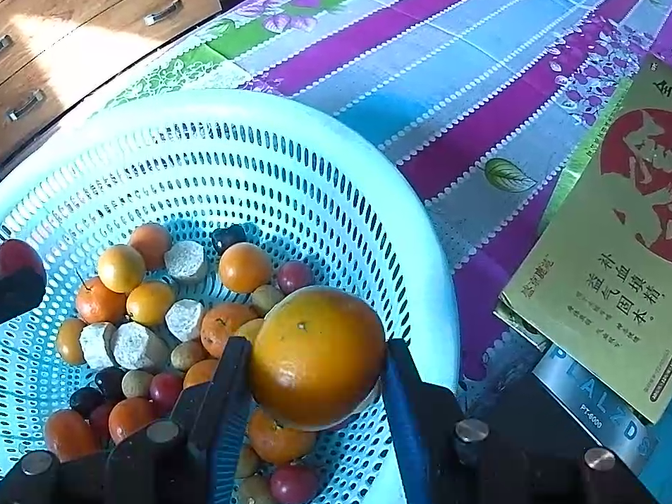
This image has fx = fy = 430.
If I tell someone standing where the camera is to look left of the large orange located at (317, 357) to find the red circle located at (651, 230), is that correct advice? no
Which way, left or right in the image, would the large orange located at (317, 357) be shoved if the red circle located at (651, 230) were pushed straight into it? left
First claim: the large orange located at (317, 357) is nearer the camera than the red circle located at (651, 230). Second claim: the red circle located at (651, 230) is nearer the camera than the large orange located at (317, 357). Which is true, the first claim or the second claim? the first claim
